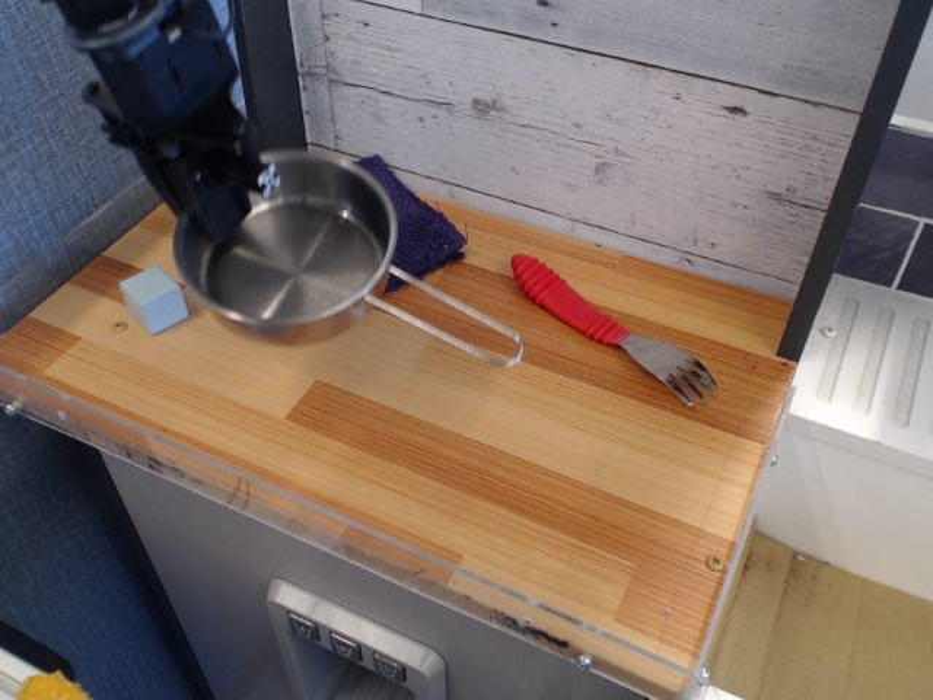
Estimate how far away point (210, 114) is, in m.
0.37
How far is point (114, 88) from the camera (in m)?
0.37
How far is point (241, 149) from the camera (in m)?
0.38
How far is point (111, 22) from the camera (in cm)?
33.6
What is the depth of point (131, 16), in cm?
33.6
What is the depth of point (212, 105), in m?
0.37
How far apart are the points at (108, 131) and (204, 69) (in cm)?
7.3
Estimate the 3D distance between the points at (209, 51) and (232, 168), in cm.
4.9
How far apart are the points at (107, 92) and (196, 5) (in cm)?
6.4
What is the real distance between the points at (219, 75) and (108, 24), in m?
0.06
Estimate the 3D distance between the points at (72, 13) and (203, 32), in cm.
5.2
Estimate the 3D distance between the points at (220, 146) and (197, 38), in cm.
4.4
